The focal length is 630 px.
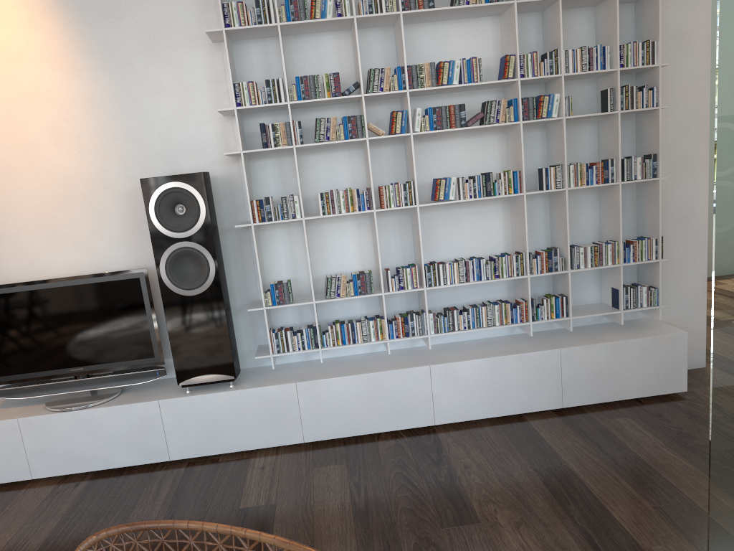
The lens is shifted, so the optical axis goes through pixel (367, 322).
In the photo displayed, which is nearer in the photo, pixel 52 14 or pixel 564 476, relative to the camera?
pixel 564 476

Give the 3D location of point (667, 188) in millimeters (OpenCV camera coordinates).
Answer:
(1565, -701, 3298)

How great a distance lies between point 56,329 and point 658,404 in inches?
115

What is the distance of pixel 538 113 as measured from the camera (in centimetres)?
295

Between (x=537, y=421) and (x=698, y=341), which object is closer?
(x=537, y=421)

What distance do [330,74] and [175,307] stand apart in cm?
126

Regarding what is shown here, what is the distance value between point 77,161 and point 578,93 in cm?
247

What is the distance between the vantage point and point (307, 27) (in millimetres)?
2863

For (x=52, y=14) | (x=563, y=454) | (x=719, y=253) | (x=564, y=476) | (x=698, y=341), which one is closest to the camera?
(x=719, y=253)

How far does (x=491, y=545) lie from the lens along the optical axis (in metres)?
2.11

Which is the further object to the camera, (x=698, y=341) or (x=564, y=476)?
(x=698, y=341)

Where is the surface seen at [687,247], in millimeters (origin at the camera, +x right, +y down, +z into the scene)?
(1705, -405, 3377)

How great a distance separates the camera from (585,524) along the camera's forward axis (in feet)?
7.15

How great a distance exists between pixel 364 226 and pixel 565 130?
3.67 feet

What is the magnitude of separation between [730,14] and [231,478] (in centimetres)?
247

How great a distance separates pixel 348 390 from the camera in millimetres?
3017

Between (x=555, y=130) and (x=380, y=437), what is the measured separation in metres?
1.71

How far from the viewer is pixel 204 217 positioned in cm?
281

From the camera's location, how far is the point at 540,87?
3.13 m

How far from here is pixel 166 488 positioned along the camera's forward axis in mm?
2783

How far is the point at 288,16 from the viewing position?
277 centimetres

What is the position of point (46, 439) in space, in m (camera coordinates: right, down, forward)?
(-1.49, 0.54, 2.94)

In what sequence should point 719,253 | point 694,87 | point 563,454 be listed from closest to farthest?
point 719,253 < point 563,454 < point 694,87
